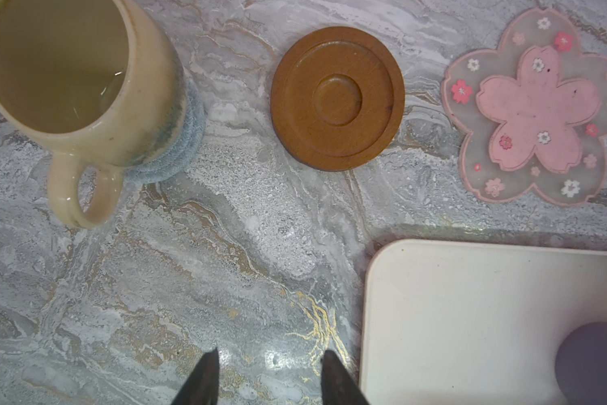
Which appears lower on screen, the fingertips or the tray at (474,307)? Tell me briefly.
In the shot, the fingertips appear lower than the tray at (474,307).
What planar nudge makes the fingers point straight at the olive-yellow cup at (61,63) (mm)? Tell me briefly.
136 mm left and 87 mm up in the tool frame.
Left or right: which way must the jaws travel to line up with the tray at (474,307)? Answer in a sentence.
I'm going with right.
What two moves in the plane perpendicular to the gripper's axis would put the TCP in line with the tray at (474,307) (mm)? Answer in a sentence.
The alignment correction needed for the tray at (474,307) in the tool frame is 175 mm right and 85 mm down.
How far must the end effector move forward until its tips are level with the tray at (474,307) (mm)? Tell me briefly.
Estimated 108 mm.
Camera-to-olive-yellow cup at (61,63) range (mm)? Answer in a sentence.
The olive-yellow cup at (61,63) sits about 180 mm away.
